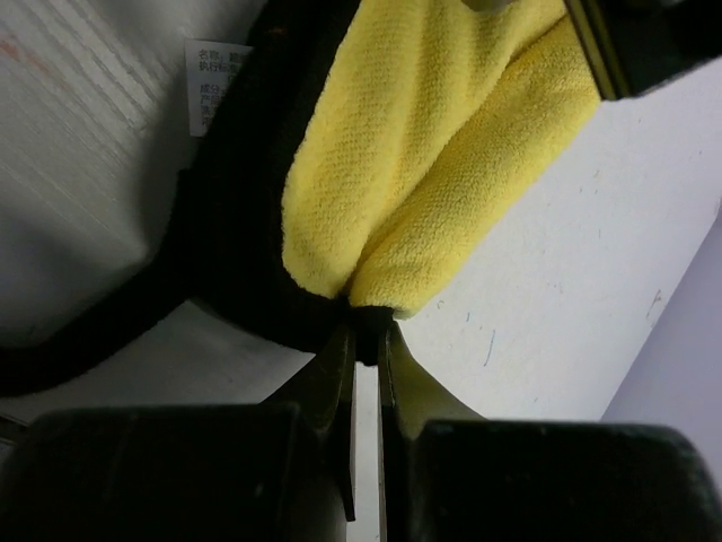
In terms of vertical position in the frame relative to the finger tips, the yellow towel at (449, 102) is further up.
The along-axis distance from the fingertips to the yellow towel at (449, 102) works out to 4 centimetres.
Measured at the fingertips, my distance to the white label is 9 centimetres.
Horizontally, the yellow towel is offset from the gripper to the right.
